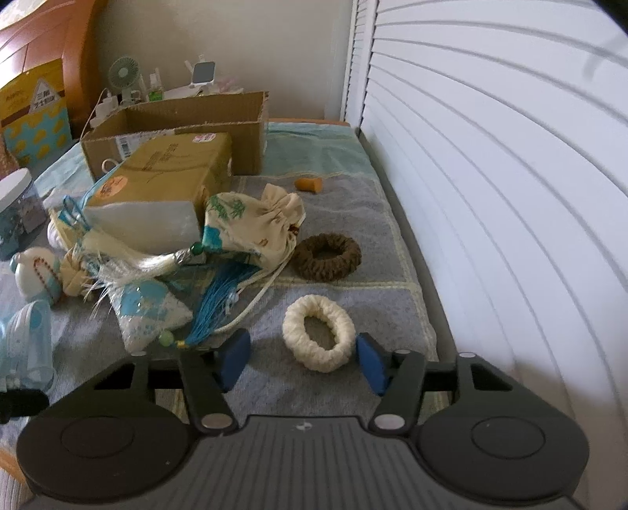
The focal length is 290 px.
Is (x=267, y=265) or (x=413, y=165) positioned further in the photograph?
(x=413, y=165)

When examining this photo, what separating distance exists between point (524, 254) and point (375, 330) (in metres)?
0.10

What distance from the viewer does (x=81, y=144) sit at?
0.25m

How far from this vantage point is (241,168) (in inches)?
11.78

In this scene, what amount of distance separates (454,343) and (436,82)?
21.5cm

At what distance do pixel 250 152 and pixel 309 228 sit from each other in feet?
0.39

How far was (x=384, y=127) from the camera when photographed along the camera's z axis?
1.158 ft

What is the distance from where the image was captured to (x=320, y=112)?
0.93m

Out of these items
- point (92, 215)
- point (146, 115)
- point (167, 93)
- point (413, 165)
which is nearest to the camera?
point (92, 215)

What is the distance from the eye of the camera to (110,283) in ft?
0.54

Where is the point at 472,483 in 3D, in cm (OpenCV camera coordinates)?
(2.8, 3.6, 3.3)

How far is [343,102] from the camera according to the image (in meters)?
0.85

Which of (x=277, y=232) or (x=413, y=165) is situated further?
(x=413, y=165)

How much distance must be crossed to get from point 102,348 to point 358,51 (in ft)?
2.82

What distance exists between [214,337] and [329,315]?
0.231 ft

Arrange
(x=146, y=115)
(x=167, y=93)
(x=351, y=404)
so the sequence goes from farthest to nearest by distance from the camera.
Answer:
1. (x=167, y=93)
2. (x=146, y=115)
3. (x=351, y=404)

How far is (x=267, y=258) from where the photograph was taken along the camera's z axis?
0.621 feet

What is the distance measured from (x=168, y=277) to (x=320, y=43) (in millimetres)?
938

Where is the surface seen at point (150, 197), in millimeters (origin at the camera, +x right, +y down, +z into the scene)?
(-104, -48, 173)

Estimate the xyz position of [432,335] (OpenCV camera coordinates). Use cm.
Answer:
(8.5, 4.4, 17.9)

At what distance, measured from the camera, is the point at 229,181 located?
28.3 centimetres

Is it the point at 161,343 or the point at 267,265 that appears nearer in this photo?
the point at 161,343

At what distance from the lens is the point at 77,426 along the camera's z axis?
4.1cm
